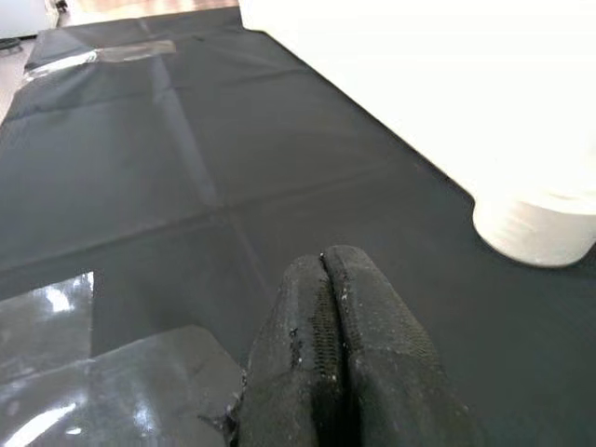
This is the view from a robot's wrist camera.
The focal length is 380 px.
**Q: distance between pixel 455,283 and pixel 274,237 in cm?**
Around 11.2cm.

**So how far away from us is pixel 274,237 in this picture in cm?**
It's 24.5cm away.

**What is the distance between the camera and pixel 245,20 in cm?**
It's roughly 68.2cm from the lens.

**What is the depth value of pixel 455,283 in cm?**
Estimated at 21.7cm.

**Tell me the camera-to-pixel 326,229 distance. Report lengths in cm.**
The depth is 25.1cm.

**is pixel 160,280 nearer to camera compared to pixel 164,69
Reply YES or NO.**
YES.

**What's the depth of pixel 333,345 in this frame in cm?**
It's roughly 6.4cm from the lens.

